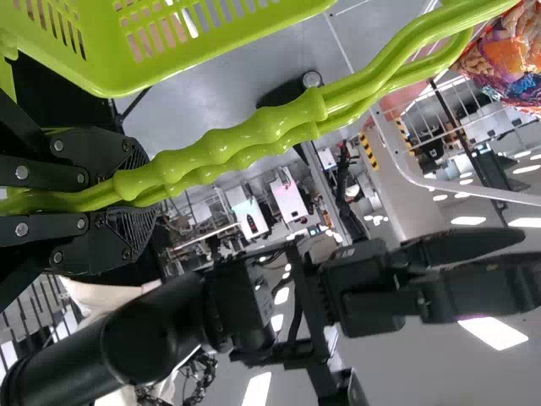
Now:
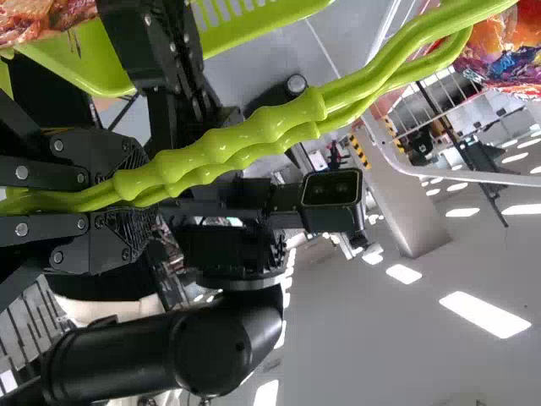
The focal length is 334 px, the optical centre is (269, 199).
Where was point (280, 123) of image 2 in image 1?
moved
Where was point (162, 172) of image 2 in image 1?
moved
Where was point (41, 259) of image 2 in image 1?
on the gripper
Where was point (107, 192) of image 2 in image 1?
on the gripper
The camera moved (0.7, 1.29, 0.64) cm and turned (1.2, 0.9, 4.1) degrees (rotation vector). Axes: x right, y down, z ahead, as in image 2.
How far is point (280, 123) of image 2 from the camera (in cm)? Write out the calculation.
Match in image 1: it moved, so can't triangulate
Depth by eye ≈ 12.4 cm
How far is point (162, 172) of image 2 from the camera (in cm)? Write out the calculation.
Match in image 1: it moved, so can't triangulate
Depth by eye ≈ 13.3 cm
